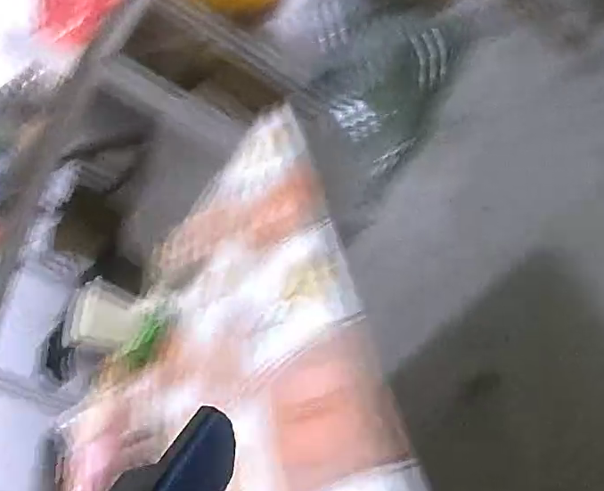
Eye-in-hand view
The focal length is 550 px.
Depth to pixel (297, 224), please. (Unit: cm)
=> 40 cm.
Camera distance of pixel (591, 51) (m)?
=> 0.86 m.
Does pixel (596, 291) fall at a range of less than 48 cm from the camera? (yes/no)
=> No.
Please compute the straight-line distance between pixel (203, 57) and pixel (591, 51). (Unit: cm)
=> 119 cm.
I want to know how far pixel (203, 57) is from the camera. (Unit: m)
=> 1.66 m.
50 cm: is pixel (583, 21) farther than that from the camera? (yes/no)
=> Yes.
